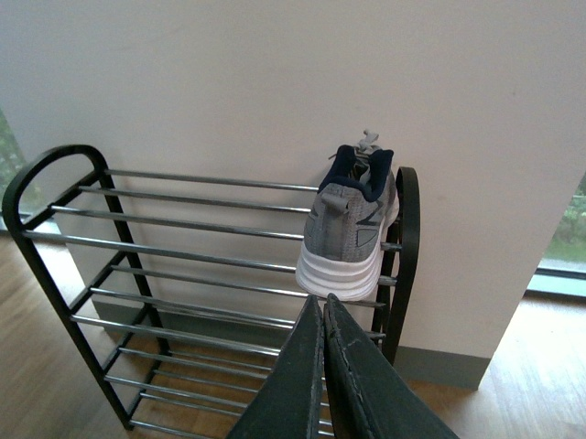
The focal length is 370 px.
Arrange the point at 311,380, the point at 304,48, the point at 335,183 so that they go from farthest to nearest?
the point at 304,48 > the point at 335,183 > the point at 311,380

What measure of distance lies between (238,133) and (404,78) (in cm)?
24.1

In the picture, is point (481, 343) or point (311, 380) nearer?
point (311, 380)

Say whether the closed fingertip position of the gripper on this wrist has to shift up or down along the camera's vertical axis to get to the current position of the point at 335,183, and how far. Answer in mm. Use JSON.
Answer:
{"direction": "up", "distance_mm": 55}

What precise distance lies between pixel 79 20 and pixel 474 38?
51.3cm

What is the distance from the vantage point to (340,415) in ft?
0.254

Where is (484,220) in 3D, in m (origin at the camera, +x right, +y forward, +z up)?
(0.290, 0.549, 0.004)

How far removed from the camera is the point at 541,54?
423 millimetres

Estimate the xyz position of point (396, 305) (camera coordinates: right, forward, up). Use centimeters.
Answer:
(11.5, 40.4, -9.1)

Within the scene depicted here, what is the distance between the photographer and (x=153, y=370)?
886 mm

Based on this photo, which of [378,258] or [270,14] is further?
[270,14]

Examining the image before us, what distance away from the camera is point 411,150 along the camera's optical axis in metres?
0.510

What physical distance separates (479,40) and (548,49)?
0.078m

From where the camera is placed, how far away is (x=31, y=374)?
926 millimetres

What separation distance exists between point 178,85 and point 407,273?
15.88 inches

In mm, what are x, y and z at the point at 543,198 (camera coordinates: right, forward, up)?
(357, 516, 37)

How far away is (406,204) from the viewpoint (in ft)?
1.278

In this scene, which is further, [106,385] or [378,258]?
[106,385]

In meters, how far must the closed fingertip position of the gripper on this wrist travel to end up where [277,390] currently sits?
0.038

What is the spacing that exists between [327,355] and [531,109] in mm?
506

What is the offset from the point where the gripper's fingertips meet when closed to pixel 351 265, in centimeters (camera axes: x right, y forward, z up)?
(4.3, 22.1, -1.4)

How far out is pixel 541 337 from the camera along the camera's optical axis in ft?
3.087

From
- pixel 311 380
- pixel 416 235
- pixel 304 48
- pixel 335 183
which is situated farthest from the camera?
pixel 304 48

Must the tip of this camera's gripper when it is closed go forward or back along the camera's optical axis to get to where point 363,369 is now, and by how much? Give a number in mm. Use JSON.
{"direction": "back", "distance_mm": 30}

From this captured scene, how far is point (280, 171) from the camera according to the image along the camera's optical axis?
56.1 cm

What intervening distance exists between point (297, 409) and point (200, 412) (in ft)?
2.848

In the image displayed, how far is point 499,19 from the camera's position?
0.411m
